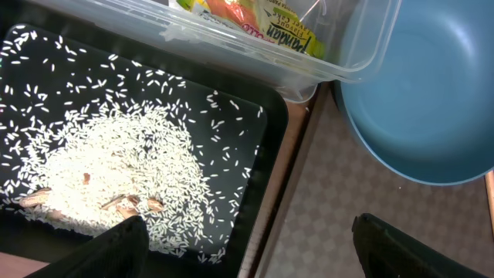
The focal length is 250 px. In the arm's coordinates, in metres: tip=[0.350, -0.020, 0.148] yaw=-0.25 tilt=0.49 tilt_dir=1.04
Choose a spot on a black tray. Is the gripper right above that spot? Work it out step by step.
Black tray: pixel (33, 242)
Spot straight below the gripper: (224, 175)
Error right in the picture ~ -0.165 m
Error up in the picture ~ -0.057 m
Picture right, in the arm's axes = (cos(yaw), sin(yaw)) = (cos(-0.25), sin(-0.25)) = (0.969, -0.247)
Picture up, in the arm's axes = (-sin(yaw), cos(yaw)) = (0.247, 0.969)
Move = error right * picture right + error up * picture up = -0.165 * (0.969, -0.247) + (-0.057) * (0.247, 0.969) = (-0.174, -0.014) m
Goal = tip + move = (0.350, -0.020) + (-0.174, -0.014) = (0.176, -0.034) m
Length of the move = sqrt((-0.174)**2 + (-0.014)**2) = 0.175 m
Lined up (within 0.02 m)? 0.175 >= 0.02, so no
